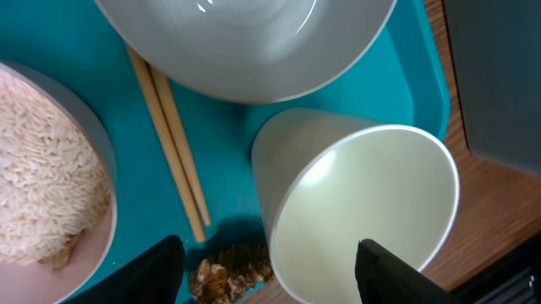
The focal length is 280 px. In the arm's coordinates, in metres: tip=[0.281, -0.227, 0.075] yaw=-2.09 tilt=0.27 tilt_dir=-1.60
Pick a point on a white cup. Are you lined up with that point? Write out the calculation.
White cup: pixel (356, 176)
Going straight down, the gripper lands at: (269, 250)
Error right in the image ≈ 0.064 m
Error up in the image ≈ 0.000 m
Image right, in the arm's axes = (cos(yaw), sin(yaw)) = (cos(-2.09), sin(-2.09)) = (-0.496, -0.868)
Image up, in the arm's axes = (-sin(yaw), cos(yaw)) = (0.868, -0.496)
Move = error right × image right + error up × image up = 0.064 × (-0.496, -0.868) + 0.000 × (0.868, -0.496) = (-0.032, -0.056) m
New position = tip + move = (0.281, -0.227) + (-0.032, -0.056) = (0.249, -0.283) m
Length of the move = √((-0.032)² + (-0.056)²) = 0.064 m
Lined up (within 0.02 m)? 0.064 ≥ 0.02, so no
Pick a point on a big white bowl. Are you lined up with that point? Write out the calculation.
Big white bowl: pixel (252, 51)
Going straight down, the gripper lands at: (269, 250)
Error right in the image ≈ 0.007 m (as if seen from straight overhead; perspective puts the point's pixel left of the landing spot)
Error up in the image ≈ 0.066 m
Image right, in the arm's axes = (cos(yaw), sin(yaw)) = (cos(-2.09), sin(-2.09)) = (-0.496, -0.868)
Image up, in the arm's axes = (-sin(yaw), cos(yaw)) = (0.868, -0.496)
Move = error right × image right + error up × image up = 0.007 × (-0.496, -0.868) + 0.066 × (0.868, -0.496) = (0.054, -0.039) m
New position = tip + move = (0.281, -0.227) + (0.054, -0.039) = (0.335, -0.266) m
Length of the move = √(0.054² + (-0.039)²) = 0.067 m
Lined up (within 0.02 m)? 0.067 ≥ 0.02, so no
